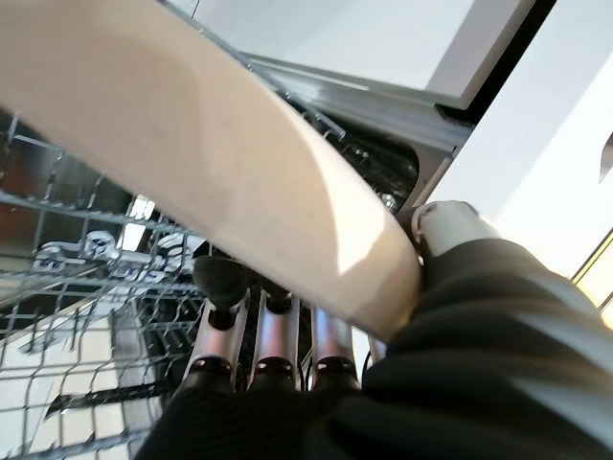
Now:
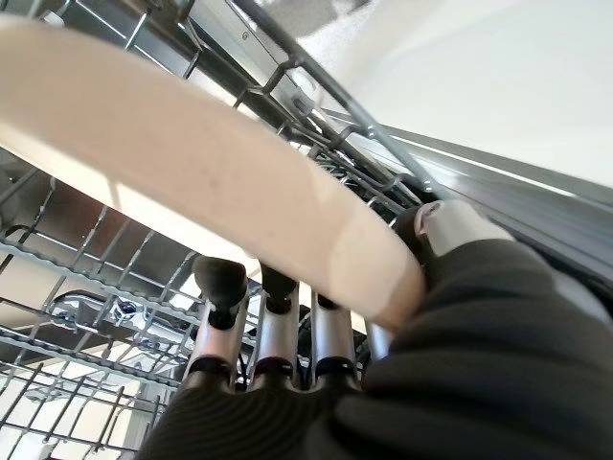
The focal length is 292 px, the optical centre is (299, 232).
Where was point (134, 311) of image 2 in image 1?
[105, 244]
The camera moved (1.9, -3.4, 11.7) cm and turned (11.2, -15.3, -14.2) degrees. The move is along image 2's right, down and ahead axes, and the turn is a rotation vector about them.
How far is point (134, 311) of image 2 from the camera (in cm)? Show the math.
Same point in image 1: (105, 244)
Lens distortion: small
With the camera's turn undone = (105, 244) rotated by (-11.2, 15.3, 14.2) degrees = (196, 263)
Parallax in x = 196 - 134 = 62 px
Pixels from centre = 196 - 299 = -103 px
Depth = (focal length · move right - pixels from centre · move ahead) / parallax = (292 · 1.9 - (-103) · 11.7) / 62 = (554.8 - (-1205.1)) / 62 = 1759.9 / 62 = 28.4 cm
